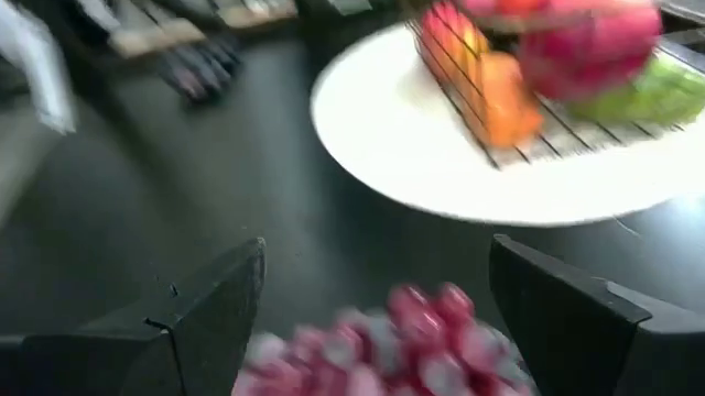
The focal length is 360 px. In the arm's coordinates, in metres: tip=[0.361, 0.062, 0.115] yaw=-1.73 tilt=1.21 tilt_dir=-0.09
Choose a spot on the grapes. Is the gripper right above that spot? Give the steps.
Grapes: pixel (411, 348)
Where the gripper would land: (404, 348)
Offset right in the image ≈ 0.003 m
Offset up in the image ≈ 0.000 m
Image right, in the arm's axes = (cos(yaw), sin(yaw)) = (cos(-1.73), sin(-1.73)) = (-0.159, -0.987)
Image up, in the arm's axes = (-sin(yaw), cos(yaw)) = (0.987, -0.159)
Move = offset right * image right + offset up * image up = 0.003 * (-0.159, -0.987) + 0.000 * (0.987, -0.159) = (0.000, -0.003) m
Target = tip + move = (0.361, 0.062) + (0.000, -0.003) = (0.361, 0.059) m
Distance to move = sqrt(0.000^2 + (-0.003)^2) = 0.003 m
Lined up (within 0.02 m)? 0.003 < 0.02, so yes
